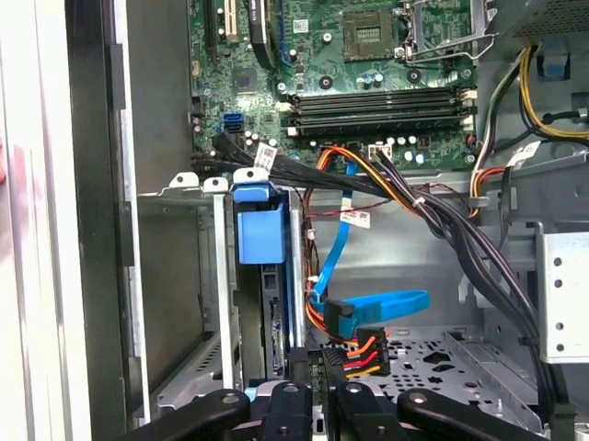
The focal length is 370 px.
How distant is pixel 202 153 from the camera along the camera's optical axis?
0.295 meters

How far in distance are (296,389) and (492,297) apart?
14.7 cm

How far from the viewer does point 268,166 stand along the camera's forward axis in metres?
0.256

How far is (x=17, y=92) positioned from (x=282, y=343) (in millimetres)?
376

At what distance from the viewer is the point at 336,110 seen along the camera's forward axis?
1.015 ft

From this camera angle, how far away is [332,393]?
11.8 cm

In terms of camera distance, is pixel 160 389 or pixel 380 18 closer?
pixel 160 389

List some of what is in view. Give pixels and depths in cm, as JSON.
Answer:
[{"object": "disk", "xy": [261, 234], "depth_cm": 18.3}, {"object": "power plug", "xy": [375, 345], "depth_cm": 18.9}]

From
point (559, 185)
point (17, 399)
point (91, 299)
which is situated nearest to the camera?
point (91, 299)

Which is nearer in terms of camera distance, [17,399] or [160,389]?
[160,389]

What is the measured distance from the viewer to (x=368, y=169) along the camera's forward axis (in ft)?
0.874

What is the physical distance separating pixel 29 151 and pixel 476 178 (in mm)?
420

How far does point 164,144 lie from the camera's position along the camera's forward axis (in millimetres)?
247

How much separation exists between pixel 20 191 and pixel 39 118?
3.01 inches

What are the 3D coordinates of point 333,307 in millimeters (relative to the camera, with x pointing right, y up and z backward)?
(17, -33, -147)

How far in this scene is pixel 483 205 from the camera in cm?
27.8

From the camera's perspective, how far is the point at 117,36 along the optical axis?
17.5 centimetres

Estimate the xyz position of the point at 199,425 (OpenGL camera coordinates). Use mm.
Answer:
(-24, -53, -95)
